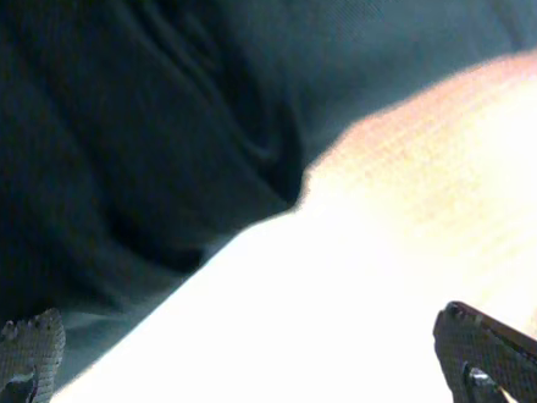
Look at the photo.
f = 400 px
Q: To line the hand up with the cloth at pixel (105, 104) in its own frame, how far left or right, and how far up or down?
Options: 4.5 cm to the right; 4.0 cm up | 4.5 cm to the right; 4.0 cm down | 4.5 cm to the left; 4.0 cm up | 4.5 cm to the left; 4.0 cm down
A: 4.5 cm to the left; 4.0 cm up
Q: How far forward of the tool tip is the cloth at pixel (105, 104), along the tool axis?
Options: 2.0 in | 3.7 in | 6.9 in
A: 2.0 in
